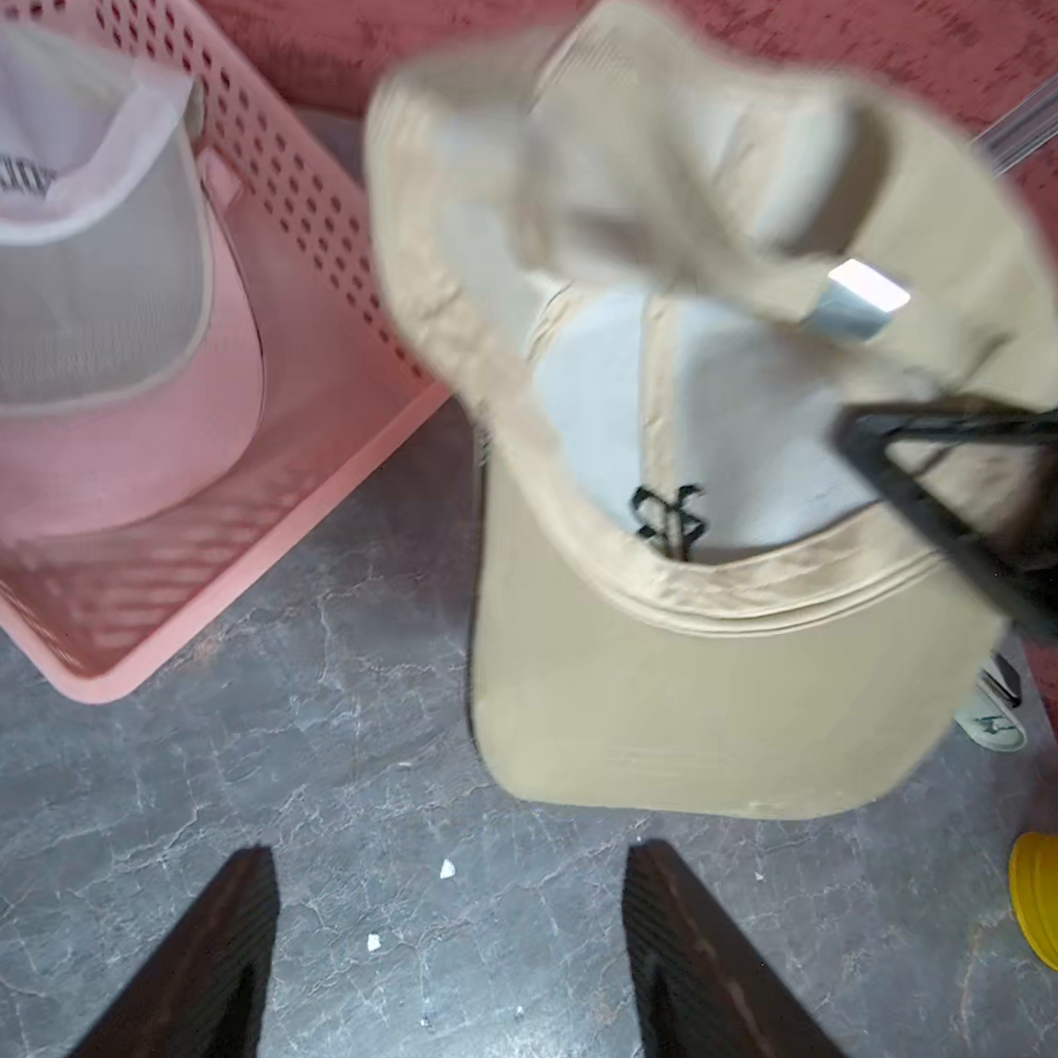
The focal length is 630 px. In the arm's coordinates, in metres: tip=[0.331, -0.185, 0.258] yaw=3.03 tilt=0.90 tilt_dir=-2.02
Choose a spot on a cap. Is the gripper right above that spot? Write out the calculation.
Cap: at (677, 659)
Going straight down, the gripper lands at: (258, 805)
Error right in the image ~ 0.110 m
Error up in the image ~ 0.047 m
Image right, in the arm's axes = (cos(yaw), sin(yaw)) = (cos(3.03), sin(3.03)) = (-0.994, 0.111)
Image up, in the arm's axes = (-sin(yaw), cos(yaw)) = (-0.111, -0.994)
Move = error right * image right + error up * image up = 0.110 * (-0.994, 0.111) + 0.047 * (-0.111, -0.994) = (-0.115, -0.035) m
Target = tip + move = (0.331, -0.185) + (-0.115, -0.035) = (0.216, -0.220) m
Length of the move = sqrt((-0.115)**2 + (-0.035)**2) = 0.120 m
Lined up (within 0.02 m)? 0.120 >= 0.02, so no
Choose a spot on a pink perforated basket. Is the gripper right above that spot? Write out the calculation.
Pink perforated basket: at (144, 654)
Going straight down, the gripper lands at: (258, 805)
Error right in the image ~ -0.057 m
Error up in the image ~ 0.054 m
Image right, in the arm's axes = (cos(yaw), sin(yaw)) = (cos(3.03), sin(3.03)) = (-0.994, 0.111)
Image up, in the arm's axes = (-sin(yaw), cos(yaw)) = (-0.111, -0.994)
Move = error right * image right + error up * image up = -0.057 * (-0.994, 0.111) + 0.054 * (-0.111, -0.994) = (0.051, -0.060) m
Target = tip + move = (0.331, -0.185) + (0.051, -0.060) = (0.382, -0.245) m
Length of the move = sqrt(0.051**2 + (-0.060)**2) = 0.079 m
Lined up (within 0.02 m)? 0.079 >= 0.02, so no
